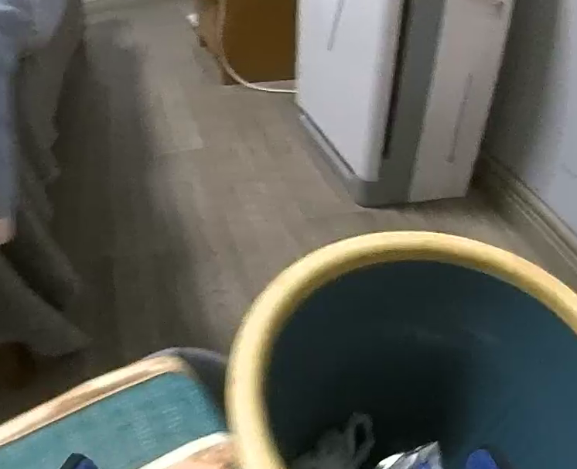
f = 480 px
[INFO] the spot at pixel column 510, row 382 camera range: 350mm
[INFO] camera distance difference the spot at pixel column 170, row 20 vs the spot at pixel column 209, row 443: 1819mm
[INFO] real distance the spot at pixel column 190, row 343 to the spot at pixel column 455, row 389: 334mm
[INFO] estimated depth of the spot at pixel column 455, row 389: 395mm
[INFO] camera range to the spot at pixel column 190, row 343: 582mm
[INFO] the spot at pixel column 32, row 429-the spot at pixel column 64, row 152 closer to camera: The spot at pixel column 32, row 429
